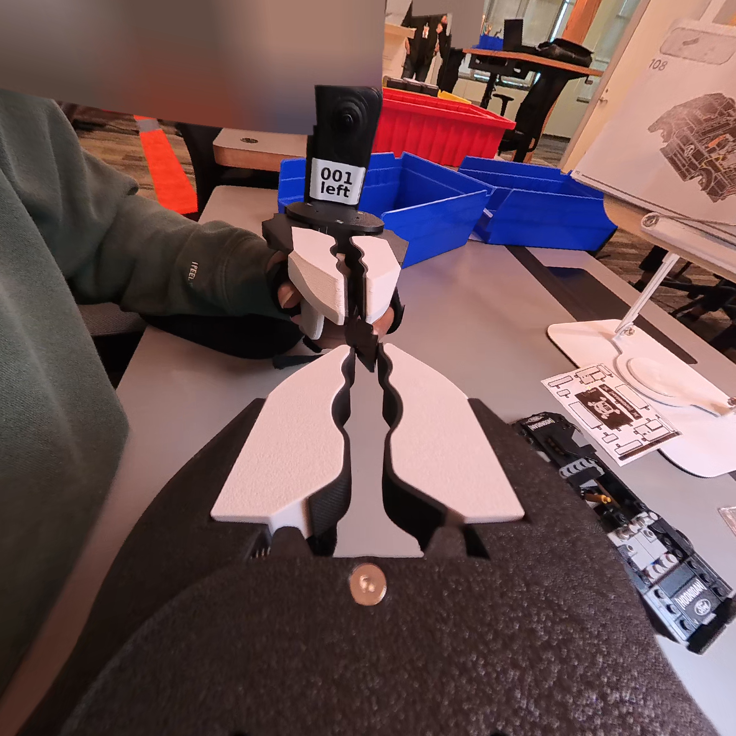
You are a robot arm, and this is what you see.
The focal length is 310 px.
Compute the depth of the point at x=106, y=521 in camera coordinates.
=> The depth is 20.0 centimeters.
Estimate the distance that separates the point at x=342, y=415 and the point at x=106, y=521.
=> Somewhere around 20.6 centimeters.
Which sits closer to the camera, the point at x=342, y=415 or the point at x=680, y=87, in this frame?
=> The point at x=342, y=415 is closer to the camera.
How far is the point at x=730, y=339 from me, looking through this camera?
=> It's roughly 148.1 centimeters from the lens.
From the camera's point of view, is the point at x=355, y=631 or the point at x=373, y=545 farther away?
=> The point at x=373, y=545 is the farther one.
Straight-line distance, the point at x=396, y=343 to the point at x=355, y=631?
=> They're about 32.7 centimeters apart.
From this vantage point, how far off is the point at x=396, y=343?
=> Around 36.3 centimeters.
